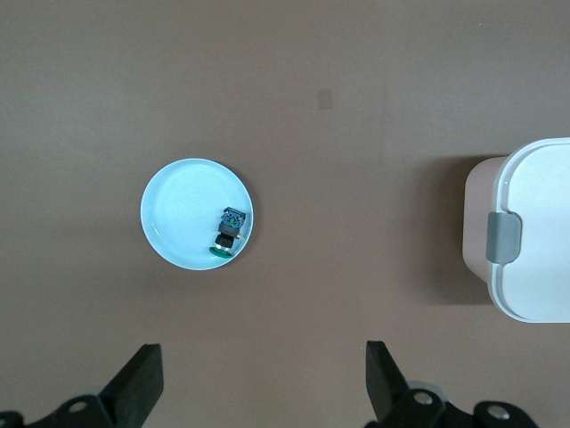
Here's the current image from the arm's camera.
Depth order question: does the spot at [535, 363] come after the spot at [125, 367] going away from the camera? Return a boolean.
true
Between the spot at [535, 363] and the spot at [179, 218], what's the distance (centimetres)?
67.7
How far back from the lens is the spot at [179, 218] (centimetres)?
57.6
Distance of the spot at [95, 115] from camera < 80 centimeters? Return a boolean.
true
